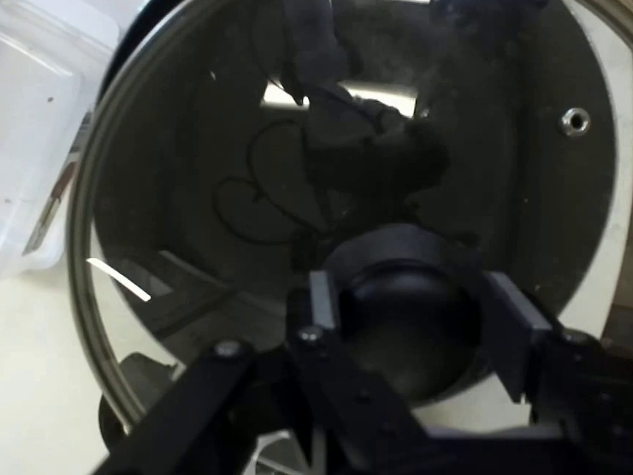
Between the surface at <56, 130> and the surface at <433, 96>, how far is it?
1) 0.061 m 2) 0.092 m 3) 0.138 m 4) 0.208 m
=> 4
How far back from the lens is the surface at <433, 96>?
1) 0.212 m 2) 0.309 m
=> 1
How far away does the surface at <7, 58> sit from the point where this was shot?
1) 0.218 m 2) 0.541 m 3) 0.343 m
=> 3
I'd like the distance from the camera to the surface at <530, 397>.
1) 0.234 m 2) 0.135 m
=> 2
distance from camera to the surface at <253, 448>?
1) 0.280 m 2) 0.182 m 3) 0.077 m 4) 0.118 m
=> 4
farther from camera: the surface at <380, 300> than the surface at <40, 338>?
1) Yes 2) No
=> 2
Let me know the depth of the surface at <56, 130>.
1) 0.477 m 2) 0.298 m
=> 2
